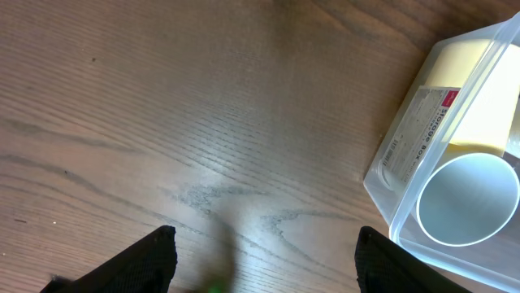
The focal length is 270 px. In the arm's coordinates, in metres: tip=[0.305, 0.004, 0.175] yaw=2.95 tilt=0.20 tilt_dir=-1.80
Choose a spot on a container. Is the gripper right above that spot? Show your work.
Container: pixel (388, 190)
Spot straight below the gripper: (260, 134)
Offset right in the picture: about 0.109 m
Offset up in the picture: about -0.035 m
Picture right, in the arm's axes = (cos(yaw), sin(yaw)) = (cos(2.95), sin(2.95)) = (-0.982, 0.190)
Picture up, in the arm's axes = (-sin(yaw), cos(yaw)) = (-0.190, -0.982)
Move = offset right * picture right + offset up * picture up = 0.109 * (-0.982, 0.190) + (-0.035) * (-0.190, -0.982) = (-0.100, 0.055) m
New position = tip + move = (0.305, 0.004) + (-0.100, 0.055) = (0.205, 0.059) m
Distance to move = sqrt((-0.100)^2 + 0.055^2) = 0.114 m
Lined up (within 0.02 m)? 0.114 >= 0.02, so no
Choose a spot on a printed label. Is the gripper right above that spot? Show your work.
Printed label: pixel (434, 98)
Spot straight below the gripper: (260, 134)
Offset right in the picture: about 0.139 m
Offset up in the picture: about 0.042 m
Picture right, in the arm's axes = (cos(yaw), sin(yaw)) = (cos(2.95), sin(2.95)) = (-0.982, 0.190)
Picture up, in the arm's axes = (-sin(yaw), cos(yaw)) = (-0.190, -0.982)
Move = offset right * picture right + offset up * picture up = 0.139 * (-0.982, 0.190) + 0.042 * (-0.190, -0.982) = (-0.144, -0.015) m
New position = tip + move = (0.305, 0.004) + (-0.144, -0.015) = (0.161, -0.011) m
Distance to move = sqrt((-0.144)^2 + (-0.015)^2) = 0.145 m
Lined up (within 0.02 m)? 0.145 >= 0.02, so no
